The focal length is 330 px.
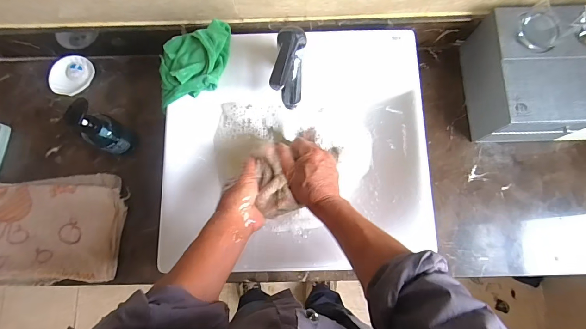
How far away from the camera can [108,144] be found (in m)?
0.677

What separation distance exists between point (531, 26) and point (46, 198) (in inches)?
40.50

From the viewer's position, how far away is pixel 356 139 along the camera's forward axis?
642 mm

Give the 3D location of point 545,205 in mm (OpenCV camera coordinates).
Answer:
(532, 87, 691)

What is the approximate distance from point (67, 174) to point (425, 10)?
87.8cm

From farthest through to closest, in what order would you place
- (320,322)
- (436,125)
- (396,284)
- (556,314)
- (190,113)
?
(556,314) > (436,125) > (190,113) > (396,284) > (320,322)

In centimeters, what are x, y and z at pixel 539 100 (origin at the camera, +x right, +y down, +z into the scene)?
(44.7, -11.5, 59.4)

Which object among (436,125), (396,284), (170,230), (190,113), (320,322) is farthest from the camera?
(436,125)

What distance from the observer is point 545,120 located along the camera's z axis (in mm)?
591

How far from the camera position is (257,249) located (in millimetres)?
571

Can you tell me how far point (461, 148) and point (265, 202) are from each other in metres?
0.475

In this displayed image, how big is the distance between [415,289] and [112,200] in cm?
62.1

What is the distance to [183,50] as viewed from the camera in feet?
2.038

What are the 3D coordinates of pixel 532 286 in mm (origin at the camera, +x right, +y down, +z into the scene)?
(928, 475, 1270)

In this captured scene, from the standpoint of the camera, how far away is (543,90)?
601 mm

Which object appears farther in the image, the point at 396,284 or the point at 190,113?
the point at 190,113

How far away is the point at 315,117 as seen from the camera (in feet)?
2.146

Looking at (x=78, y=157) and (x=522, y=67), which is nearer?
(x=522, y=67)

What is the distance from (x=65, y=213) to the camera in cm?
69.7

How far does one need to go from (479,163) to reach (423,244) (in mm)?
284

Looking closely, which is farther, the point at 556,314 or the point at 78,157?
the point at 556,314

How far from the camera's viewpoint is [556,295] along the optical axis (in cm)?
118.7

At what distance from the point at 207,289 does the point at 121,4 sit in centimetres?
56.7
